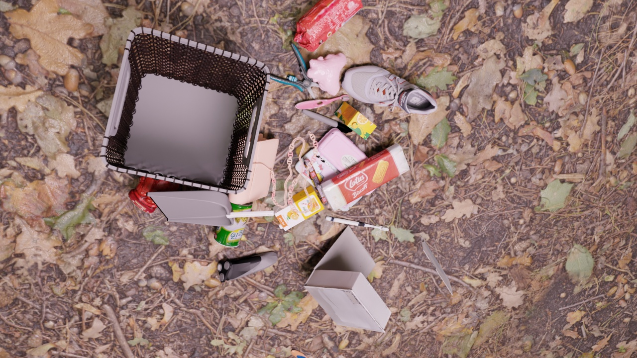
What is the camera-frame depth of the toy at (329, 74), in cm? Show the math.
Opposite edges: (331, 54), (331, 95)
Real size across the view ≈ 9.5 cm
Apparent size = 95 - 54 = 41 px
Focal length ≈ 460 px
Depth = focal length * real size / apparent size = 460 * 9.5 / 41 = 106.6 cm
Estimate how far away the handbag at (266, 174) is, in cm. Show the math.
Opposite edges: (229, 200), (303, 138)
Real size across the view ≈ 22.0 cm
Apparent size = sqrt((303 - 229)^2 + (200 - 138)^2) = 97 px
Depth = focal length * real size / apparent size = 460 * 22.0 / 97 = 104.3 cm
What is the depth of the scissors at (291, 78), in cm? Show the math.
Opposite edges: (270, 77), (314, 97)
Real size across the view ≈ 11.1 cm
Apparent size = sqrt((314 - 270)^2 + (97 - 77)^2) = 48 px
Depth = focal length * real size / apparent size = 460 * 11.1 / 48 = 106.4 cm
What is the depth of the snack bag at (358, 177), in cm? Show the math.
Opposite edges: (325, 200), (404, 154)
Real size across the view ≈ 22.7 cm
Apparent size = sqrt((404 - 325)^2 + (200 - 154)^2) = 91 px
Depth = focal length * real size / apparent size = 460 * 22.7 / 91 = 114.7 cm
